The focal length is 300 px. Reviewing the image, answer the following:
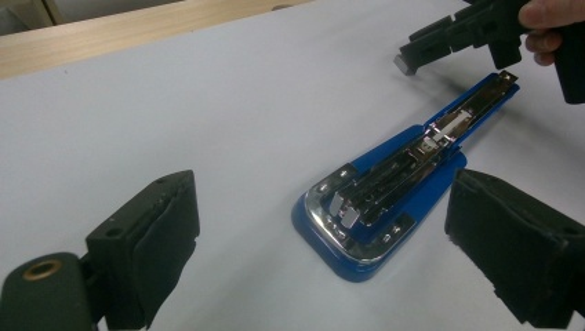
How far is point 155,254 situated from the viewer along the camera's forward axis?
7.1 cm

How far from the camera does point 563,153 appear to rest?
9.99 inches

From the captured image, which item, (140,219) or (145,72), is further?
(145,72)

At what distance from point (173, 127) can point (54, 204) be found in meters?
0.080

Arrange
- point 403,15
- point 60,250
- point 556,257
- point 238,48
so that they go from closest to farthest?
point 556,257, point 60,250, point 238,48, point 403,15

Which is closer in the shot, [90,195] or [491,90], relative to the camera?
[90,195]

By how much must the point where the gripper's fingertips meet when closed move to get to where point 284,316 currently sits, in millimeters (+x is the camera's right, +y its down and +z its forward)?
(-13, 64, 28)

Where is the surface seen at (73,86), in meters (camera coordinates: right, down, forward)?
(-0.158, -0.058, 0.215)

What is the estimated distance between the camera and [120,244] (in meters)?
0.061

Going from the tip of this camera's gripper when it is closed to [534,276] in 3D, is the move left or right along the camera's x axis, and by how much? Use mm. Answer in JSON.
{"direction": "right", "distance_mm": 44}

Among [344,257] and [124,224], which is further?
[344,257]

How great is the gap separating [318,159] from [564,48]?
0.679 ft

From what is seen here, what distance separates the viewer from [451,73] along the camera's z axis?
0.310 metres

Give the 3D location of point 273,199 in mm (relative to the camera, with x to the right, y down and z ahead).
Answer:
(-11, 20, 182)

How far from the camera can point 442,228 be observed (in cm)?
18.7

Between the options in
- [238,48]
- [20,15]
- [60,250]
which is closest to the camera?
[60,250]

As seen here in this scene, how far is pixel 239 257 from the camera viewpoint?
15.6cm

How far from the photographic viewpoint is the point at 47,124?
0.625ft

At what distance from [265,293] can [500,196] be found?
11.2 cm

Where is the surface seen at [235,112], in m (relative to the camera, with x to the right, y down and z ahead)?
(-0.043, -0.040, 0.224)

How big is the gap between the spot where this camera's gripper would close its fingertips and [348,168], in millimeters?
75

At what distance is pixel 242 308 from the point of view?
14.1cm

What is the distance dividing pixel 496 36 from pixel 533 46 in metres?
0.031

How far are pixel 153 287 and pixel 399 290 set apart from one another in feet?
0.428

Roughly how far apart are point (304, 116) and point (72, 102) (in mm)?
163

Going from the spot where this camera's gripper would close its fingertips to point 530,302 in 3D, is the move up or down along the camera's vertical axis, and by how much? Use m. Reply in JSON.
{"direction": "down", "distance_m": 0.023}

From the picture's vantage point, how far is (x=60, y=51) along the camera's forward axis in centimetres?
26.7
